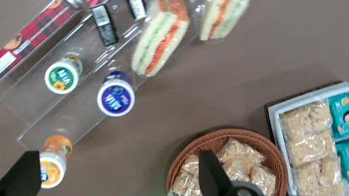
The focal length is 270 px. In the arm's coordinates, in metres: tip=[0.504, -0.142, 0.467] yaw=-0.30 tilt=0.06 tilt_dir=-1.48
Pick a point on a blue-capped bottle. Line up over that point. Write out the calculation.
Blue-capped bottle: pixel (115, 98)
Where the gripper would land: (131, 47)
Error right in the picture ≈ -0.021 m
Error up in the picture ≈ -0.048 m
Picture right, in the arm's axes = (cos(yaw), sin(yaw)) = (cos(-0.30), sin(-0.30)) = (0.955, -0.296)
Picture up, in the arm's axes = (-sin(yaw), cos(yaw)) = (0.296, 0.955)
Move = error right × picture right + error up × picture up = -0.021 × (0.955, -0.296) + (-0.048) × (0.296, 0.955) = (-0.034, -0.040) m
Target = tip + move = (0.504, -0.142) + (-0.034, -0.040) = (0.470, -0.182) m
Length of the move = √((-0.034)² + (-0.040)²) = 0.052 m
Already lined up (within 0.02 m)? 0.052 ≥ 0.02, so no
